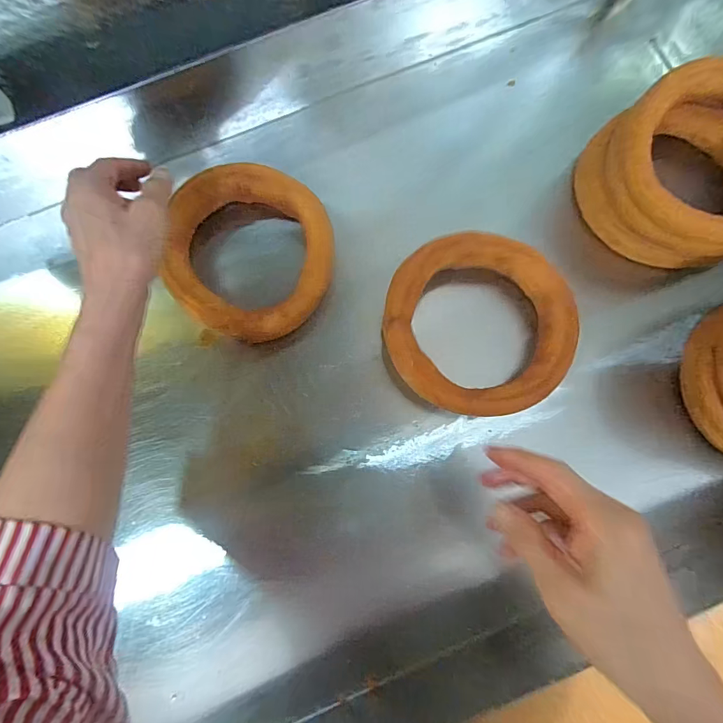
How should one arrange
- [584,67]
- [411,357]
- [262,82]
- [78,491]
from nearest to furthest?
[78,491]
[411,357]
[262,82]
[584,67]

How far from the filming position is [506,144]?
2.181ft

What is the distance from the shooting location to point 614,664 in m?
0.198

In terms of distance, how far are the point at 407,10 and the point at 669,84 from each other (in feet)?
0.869

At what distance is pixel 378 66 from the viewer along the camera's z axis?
458 millimetres

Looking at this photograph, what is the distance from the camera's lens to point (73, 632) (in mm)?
227

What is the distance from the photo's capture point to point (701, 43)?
17.62 inches

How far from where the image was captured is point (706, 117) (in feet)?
1.407

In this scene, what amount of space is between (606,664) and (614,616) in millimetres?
24

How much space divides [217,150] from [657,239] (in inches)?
18.97

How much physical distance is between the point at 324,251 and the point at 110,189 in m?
0.190

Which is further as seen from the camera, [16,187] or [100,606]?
[16,187]

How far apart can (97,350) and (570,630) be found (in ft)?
1.060

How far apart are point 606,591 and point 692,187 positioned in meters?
0.491

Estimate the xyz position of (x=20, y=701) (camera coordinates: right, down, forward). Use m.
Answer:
(-0.159, 0.158, 0.186)

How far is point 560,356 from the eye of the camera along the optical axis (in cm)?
38.4

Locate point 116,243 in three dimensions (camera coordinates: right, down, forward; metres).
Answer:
(-0.170, -0.082, 0.278)

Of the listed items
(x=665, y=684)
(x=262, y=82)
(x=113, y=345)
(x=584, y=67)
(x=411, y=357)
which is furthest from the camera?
(x=584, y=67)

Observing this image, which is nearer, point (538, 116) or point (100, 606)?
point (100, 606)

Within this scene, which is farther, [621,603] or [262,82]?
[262,82]

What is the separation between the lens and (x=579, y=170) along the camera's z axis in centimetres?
44.2

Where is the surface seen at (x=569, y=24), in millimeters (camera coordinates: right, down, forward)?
(284, -459, 545)

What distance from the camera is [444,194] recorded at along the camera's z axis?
0.712 metres
